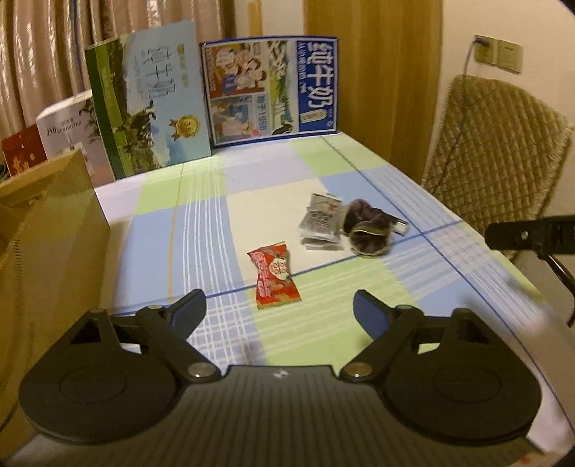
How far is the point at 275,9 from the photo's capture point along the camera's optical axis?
0.616 m

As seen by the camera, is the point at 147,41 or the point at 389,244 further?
the point at 147,41

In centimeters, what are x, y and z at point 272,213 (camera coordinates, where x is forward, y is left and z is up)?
(35.2, 1.1, 1.9)

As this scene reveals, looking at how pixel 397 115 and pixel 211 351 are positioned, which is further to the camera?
pixel 397 115

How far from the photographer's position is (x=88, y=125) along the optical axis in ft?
1.222

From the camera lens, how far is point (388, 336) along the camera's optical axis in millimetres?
74

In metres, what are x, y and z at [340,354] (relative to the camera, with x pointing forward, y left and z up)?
(0.196, -0.048, -0.103)

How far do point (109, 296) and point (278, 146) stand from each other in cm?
41.8

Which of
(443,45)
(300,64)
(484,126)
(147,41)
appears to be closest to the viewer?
(147,41)

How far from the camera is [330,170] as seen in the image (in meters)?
0.443

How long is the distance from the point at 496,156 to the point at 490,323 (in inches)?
23.48

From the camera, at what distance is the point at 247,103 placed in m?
0.501

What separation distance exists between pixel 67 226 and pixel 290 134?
1.554 feet

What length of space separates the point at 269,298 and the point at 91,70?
46.8cm

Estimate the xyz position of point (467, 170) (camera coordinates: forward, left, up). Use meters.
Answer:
(0.654, -0.564, 0.173)

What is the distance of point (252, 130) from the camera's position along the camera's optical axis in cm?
53.8

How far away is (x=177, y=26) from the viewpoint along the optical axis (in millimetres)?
334

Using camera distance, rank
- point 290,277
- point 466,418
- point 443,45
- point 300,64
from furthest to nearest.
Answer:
1. point 443,45
2. point 300,64
3. point 290,277
4. point 466,418

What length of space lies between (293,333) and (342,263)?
0.097 metres

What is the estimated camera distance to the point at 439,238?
29.9 cm

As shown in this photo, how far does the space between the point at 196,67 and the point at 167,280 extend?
14.35 inches

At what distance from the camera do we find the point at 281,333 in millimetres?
217
